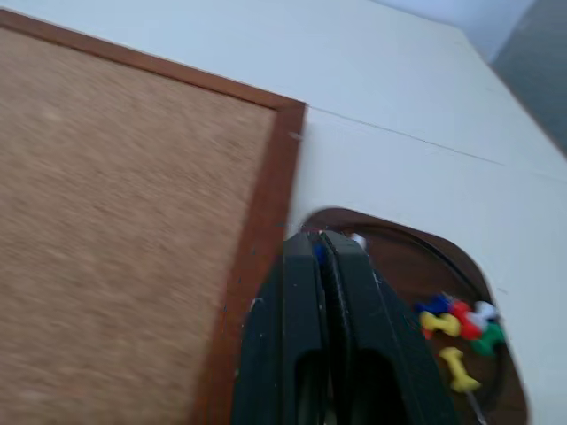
(1) From this vantage point, how far off is the tray located at 397,238 in inches? A rough figure will do.
Solution: 7 inches
(2) Can you tell me whether point 308,303 or point 442,239 is closer to the camera?
Solution: point 308,303
(3) Point 467,160 or point 77,126, farther from camera?
Solution: point 467,160
(4) How far away from the viewer does point 40,338 sit in inches? A rough figure will do.
Solution: 4 inches
(5) The tray located at 397,238 to point 467,160, how far in inches? A rough figure will do.
Solution: 5 inches
(6) how far away is point 77,203 from the camera in this shot
Give it in inches. A rough figure will do.
Solution: 5 inches
